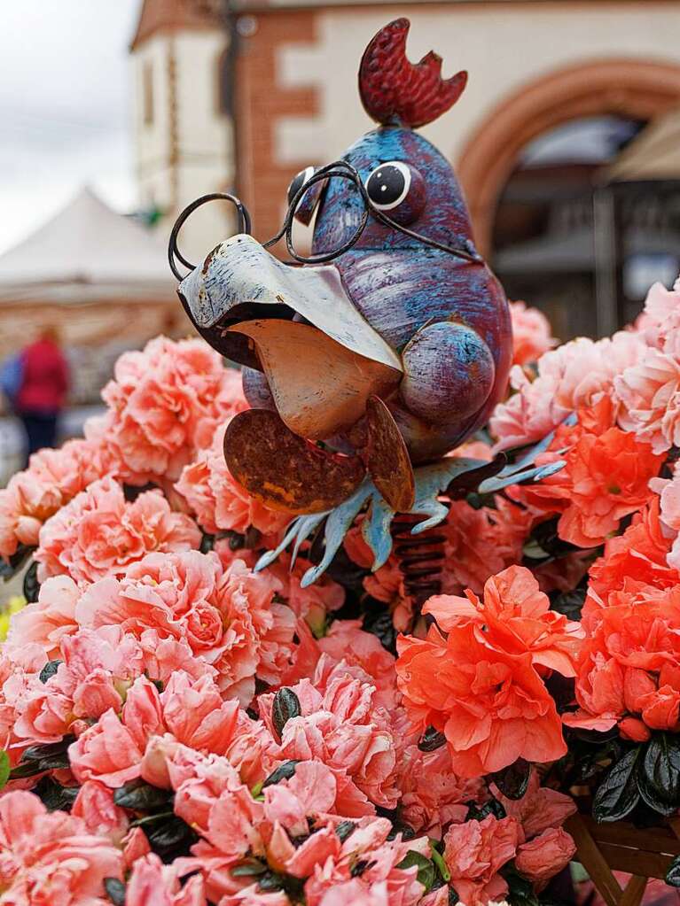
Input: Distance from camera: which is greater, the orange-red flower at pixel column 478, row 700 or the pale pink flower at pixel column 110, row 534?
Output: The farther one is the pale pink flower.
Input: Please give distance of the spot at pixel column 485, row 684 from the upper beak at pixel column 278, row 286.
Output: Best guess: 152 mm.
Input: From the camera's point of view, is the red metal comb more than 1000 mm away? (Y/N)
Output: N
